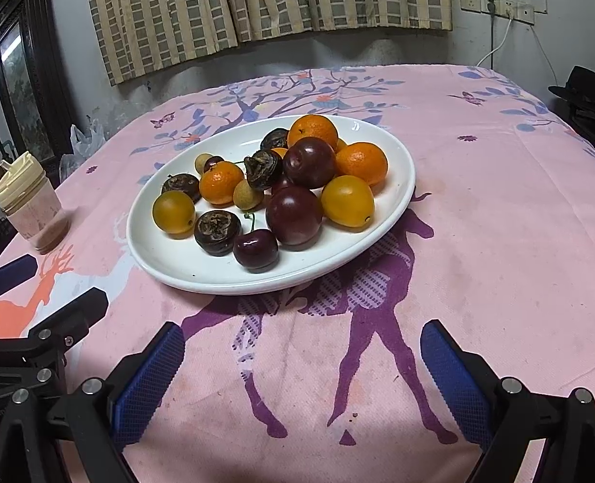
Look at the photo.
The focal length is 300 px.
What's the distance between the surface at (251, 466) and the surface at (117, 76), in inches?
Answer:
58.9
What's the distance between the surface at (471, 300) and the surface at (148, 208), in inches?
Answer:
11.1
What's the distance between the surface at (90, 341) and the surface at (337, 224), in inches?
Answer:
8.6
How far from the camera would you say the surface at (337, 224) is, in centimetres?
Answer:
22.3
